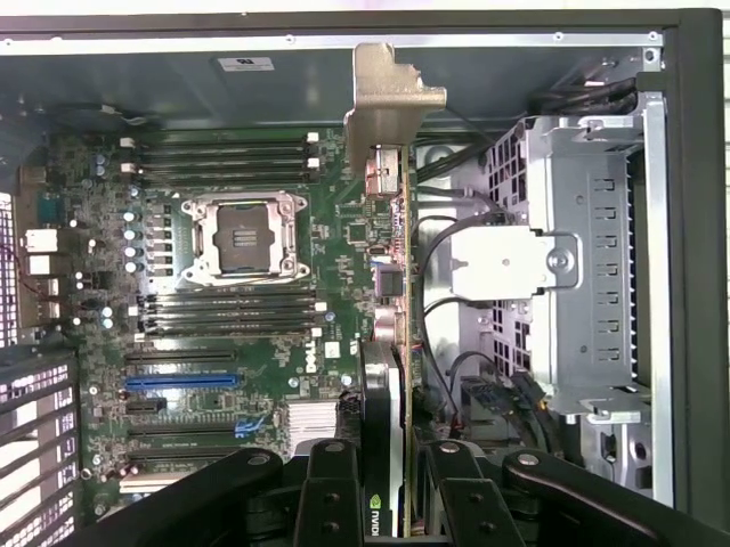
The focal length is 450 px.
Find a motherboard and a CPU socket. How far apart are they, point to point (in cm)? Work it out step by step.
Motherboard: pixel (232, 267), depth ≈ 36.8 cm
CPU socket: pixel (244, 230), depth ≈ 36.8 cm
Difference in the image plane ≈ 3.2 cm
Depth difference = 36.8 - 36.8 = 0.0 cm
Straight-line distance = √(difference in the image plane² + depth difference²) = √(3.2² + 0.0²) = 3.2 cm
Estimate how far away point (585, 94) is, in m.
0.278
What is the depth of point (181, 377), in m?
0.369
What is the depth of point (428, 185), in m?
0.392
